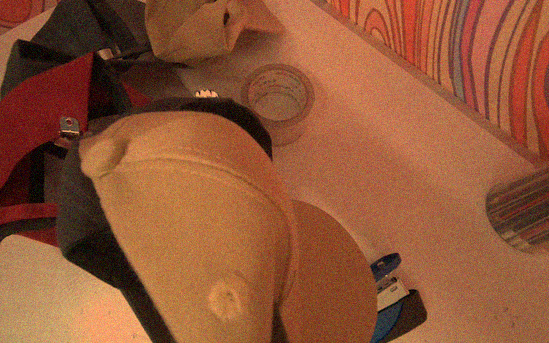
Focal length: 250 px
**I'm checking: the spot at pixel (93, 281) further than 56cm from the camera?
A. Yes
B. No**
B

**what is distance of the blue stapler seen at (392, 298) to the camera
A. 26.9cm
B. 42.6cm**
A

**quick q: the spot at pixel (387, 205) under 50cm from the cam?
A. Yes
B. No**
A

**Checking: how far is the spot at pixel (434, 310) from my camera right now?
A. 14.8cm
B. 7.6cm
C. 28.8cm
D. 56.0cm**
C

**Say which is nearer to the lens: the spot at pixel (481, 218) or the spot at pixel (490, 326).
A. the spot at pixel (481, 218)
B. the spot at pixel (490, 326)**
B

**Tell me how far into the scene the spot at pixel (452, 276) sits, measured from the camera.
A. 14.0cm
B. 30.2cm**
B

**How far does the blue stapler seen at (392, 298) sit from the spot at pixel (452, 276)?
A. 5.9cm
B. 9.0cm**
B

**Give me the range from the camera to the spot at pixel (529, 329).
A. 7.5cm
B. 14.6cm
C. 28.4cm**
C

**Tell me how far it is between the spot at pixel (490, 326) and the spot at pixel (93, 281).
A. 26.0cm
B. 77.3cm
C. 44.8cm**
C

